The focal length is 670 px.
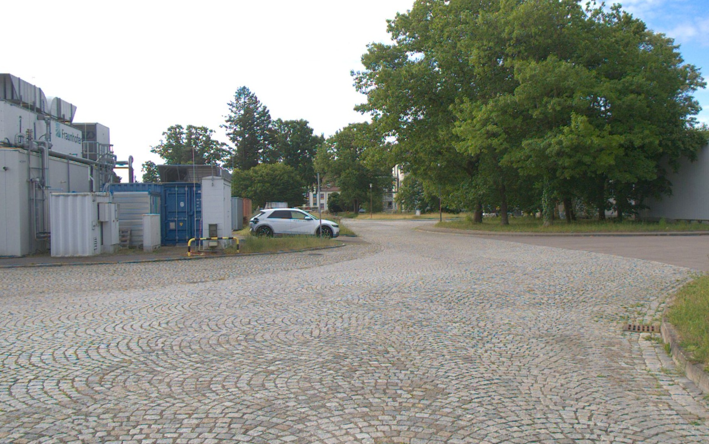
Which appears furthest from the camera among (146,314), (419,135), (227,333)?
(419,135)

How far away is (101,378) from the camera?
640cm

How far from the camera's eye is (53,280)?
57.1 feet

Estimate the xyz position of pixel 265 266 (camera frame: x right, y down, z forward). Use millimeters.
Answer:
(-2826, 1331, 21201)

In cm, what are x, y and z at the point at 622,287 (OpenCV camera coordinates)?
(540, 124, 1341)

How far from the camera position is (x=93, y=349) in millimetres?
7485

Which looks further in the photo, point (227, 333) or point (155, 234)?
point (155, 234)

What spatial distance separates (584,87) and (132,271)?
26.9 m

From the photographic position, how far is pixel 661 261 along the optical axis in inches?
716

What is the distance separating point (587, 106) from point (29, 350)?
38.4 metres

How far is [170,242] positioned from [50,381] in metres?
23.3

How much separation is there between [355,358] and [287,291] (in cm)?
612

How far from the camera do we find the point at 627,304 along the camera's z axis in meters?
11.7

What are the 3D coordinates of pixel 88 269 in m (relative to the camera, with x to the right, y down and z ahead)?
(-8.03, 1.36, 20.35)

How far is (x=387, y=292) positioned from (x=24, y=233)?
15414 millimetres

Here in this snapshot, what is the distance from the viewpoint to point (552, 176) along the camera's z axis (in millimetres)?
40515

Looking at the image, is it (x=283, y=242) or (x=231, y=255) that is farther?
(x=283, y=242)

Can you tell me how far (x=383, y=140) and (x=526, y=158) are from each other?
12326 mm

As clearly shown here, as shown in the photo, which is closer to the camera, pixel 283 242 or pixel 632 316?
pixel 632 316

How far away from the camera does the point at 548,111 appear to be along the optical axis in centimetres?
3512

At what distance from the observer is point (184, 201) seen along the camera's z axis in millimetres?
28904

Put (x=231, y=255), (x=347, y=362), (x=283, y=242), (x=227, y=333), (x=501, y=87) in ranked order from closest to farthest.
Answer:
(x=347, y=362), (x=227, y=333), (x=231, y=255), (x=283, y=242), (x=501, y=87)

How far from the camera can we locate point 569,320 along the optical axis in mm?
10017
